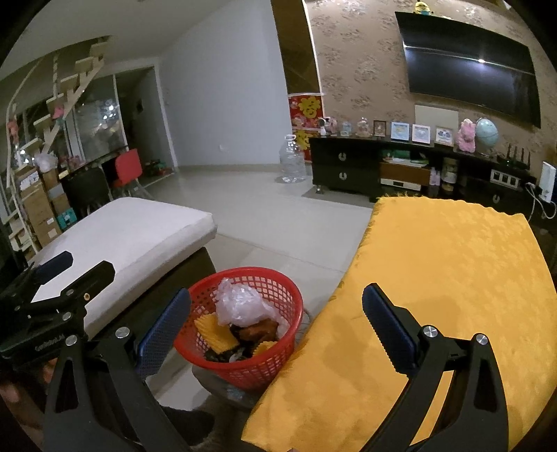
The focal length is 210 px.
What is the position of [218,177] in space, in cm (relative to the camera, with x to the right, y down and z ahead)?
(-71.2, -62.6, 248.9)

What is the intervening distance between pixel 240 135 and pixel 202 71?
109.0 cm

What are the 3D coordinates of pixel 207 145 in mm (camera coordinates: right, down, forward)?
(-961, -1165, 2703)

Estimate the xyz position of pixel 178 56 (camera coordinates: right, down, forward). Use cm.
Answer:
(-142.4, -250.7, 211.1)

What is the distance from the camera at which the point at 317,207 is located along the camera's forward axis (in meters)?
1.431

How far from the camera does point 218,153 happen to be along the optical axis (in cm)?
266.3

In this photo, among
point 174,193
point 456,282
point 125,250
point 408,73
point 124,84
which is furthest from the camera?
point 124,84

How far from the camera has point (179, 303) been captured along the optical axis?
9.2cm

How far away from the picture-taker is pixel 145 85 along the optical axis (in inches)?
109.01

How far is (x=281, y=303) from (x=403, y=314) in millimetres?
305

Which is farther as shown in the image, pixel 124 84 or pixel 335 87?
pixel 124 84

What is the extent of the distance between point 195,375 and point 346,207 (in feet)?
4.217

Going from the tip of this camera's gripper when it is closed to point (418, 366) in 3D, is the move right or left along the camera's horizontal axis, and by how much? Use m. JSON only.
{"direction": "right", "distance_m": 0.048}

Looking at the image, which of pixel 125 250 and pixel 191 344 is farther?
pixel 125 250

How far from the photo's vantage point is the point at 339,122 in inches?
54.33

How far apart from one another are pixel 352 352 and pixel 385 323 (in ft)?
0.604

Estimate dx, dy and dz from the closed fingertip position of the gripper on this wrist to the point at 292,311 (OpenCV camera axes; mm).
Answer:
(24, 89, 185)

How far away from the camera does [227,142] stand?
8.123 feet

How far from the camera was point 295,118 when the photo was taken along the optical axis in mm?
1810

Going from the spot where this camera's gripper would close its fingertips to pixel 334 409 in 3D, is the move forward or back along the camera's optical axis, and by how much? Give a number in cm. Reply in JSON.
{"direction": "forward", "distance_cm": 3.4}

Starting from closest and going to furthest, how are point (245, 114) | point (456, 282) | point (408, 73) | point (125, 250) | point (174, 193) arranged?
point (456, 282) → point (125, 250) → point (408, 73) → point (245, 114) → point (174, 193)

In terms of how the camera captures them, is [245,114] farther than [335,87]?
Yes

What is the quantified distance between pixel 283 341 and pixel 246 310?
12.2 centimetres

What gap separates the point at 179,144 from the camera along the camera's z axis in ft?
10.045

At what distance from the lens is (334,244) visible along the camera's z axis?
1.063 meters

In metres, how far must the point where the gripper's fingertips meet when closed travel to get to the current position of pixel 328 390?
0.164

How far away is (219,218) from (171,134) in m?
2.548
